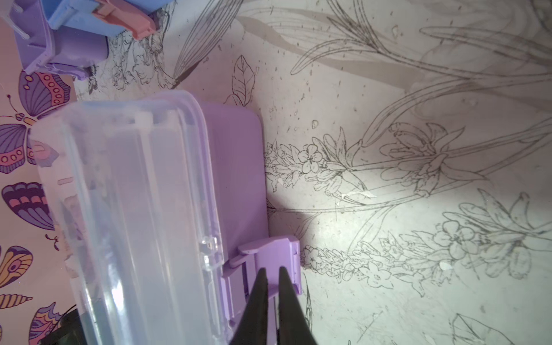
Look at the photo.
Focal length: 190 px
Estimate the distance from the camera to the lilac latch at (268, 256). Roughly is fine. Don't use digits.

One hundred fifty millimetres.

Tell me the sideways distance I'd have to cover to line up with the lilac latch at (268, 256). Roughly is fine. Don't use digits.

Three millimetres left.

